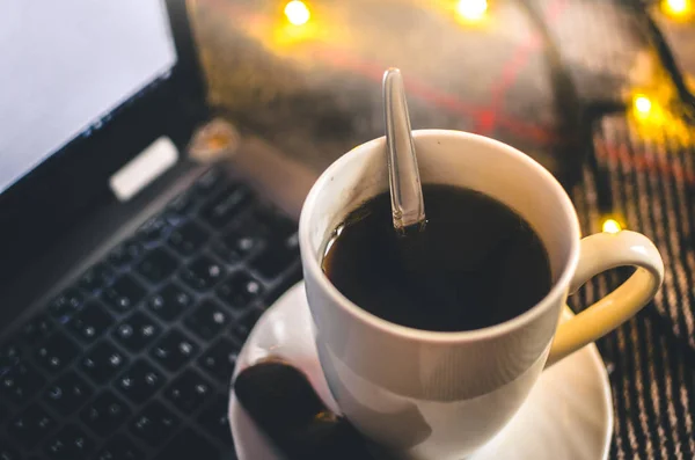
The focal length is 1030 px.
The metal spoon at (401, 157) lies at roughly 12.4 inches from the camera.
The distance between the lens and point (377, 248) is 13.3 inches.
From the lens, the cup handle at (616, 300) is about 12.7 inches away.
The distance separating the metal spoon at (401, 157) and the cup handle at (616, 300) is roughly 3.2 inches.
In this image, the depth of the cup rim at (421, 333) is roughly 11.0 inches.
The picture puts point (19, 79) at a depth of 14.5 inches.
